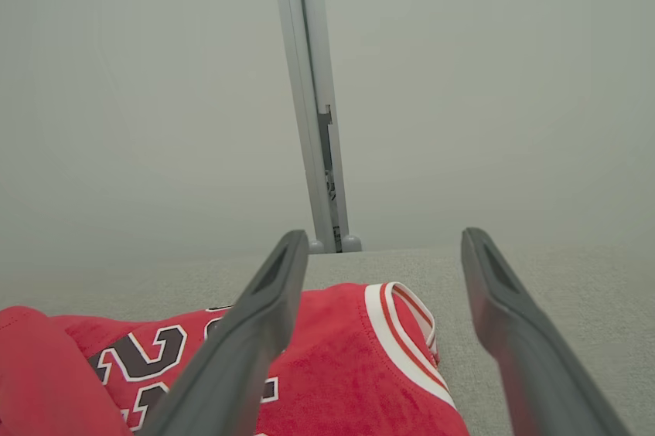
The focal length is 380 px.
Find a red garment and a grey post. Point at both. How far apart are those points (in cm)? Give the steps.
Red garment: at (349, 377), depth: about 21.4 cm
Grey post: at (308, 90), depth: about 65.0 cm
Difference across the image: about 31.2 cm
Depth difference = 65.0 - 21.4 = 43.6 cm
Straight-line distance = sqrt(difference across the image^2 + depth difference^2) = sqrt(31.2^2 + 43.6^2) = 53.6 cm
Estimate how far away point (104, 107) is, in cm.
64.5
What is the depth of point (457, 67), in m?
0.637
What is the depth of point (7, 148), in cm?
66.8
